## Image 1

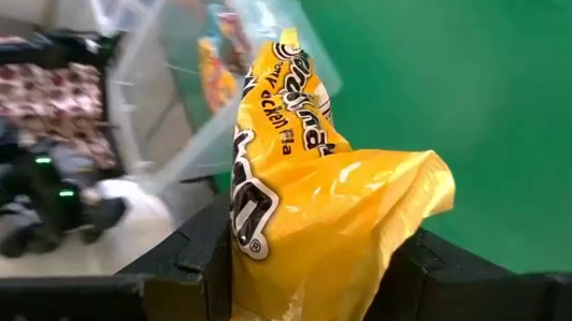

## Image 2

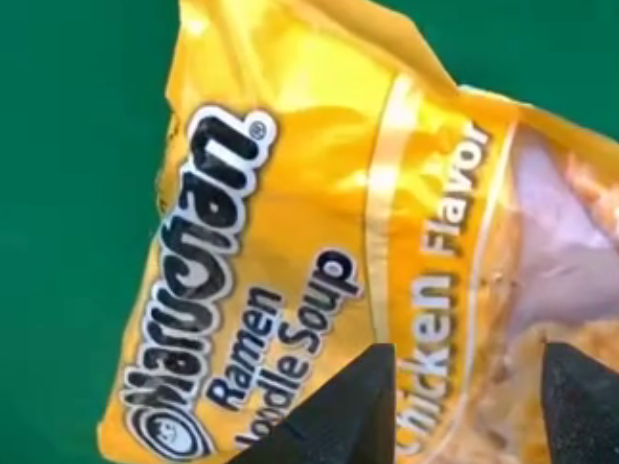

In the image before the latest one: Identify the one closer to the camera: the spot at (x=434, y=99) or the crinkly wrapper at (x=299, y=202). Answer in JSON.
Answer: {"value": "crinkly wrapper at (x=299, y=202)"}
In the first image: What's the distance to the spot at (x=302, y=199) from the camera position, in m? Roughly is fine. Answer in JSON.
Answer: {"value_m": 0.07}
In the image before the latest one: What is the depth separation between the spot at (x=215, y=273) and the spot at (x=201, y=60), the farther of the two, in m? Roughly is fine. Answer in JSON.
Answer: {"value_m": 0.39}
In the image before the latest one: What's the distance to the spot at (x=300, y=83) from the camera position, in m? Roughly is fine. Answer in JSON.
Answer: {"value_m": 0.11}
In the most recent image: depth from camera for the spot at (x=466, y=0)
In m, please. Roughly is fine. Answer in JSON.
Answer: {"value_m": 0.12}
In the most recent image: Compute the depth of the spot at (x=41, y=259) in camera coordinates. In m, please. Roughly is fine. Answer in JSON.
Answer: {"value_m": 0.17}
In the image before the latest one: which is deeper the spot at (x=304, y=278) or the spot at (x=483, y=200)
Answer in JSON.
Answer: {"value": "spot at (x=483, y=200)"}
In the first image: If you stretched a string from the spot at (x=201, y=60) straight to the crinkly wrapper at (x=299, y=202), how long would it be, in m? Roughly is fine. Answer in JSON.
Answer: {"value_m": 0.42}
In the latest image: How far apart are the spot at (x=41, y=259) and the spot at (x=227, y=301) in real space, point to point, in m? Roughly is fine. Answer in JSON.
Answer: {"value_m": 0.07}
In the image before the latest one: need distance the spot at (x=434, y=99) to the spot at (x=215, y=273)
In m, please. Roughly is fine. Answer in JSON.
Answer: {"value_m": 0.31}
